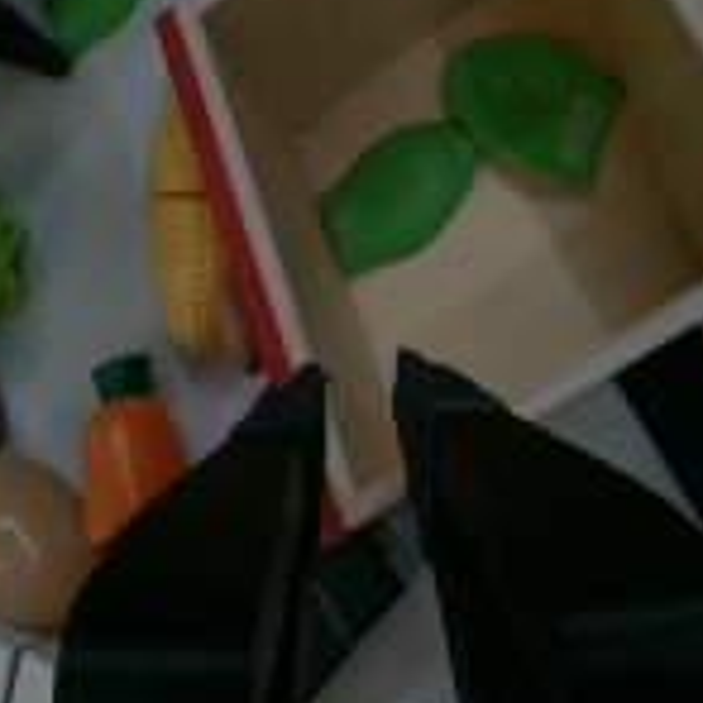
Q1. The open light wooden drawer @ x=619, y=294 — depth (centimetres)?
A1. 25.3

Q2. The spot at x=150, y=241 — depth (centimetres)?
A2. 26.1

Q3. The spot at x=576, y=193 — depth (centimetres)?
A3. 25.9

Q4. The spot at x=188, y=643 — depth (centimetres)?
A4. 7.2

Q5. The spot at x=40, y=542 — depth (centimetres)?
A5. 26.1

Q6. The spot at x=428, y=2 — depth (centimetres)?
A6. 25.1

